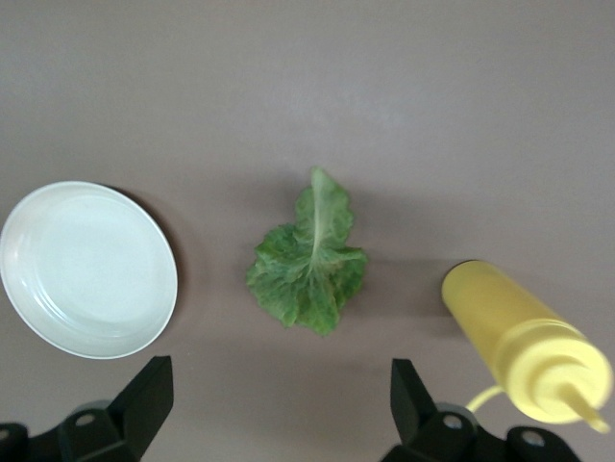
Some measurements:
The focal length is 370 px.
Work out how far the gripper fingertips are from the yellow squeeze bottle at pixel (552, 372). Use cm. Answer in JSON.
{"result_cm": 17.1}
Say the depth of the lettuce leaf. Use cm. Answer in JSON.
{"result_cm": 38.5}
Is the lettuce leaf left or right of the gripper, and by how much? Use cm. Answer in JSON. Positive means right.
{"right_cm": 0.7}
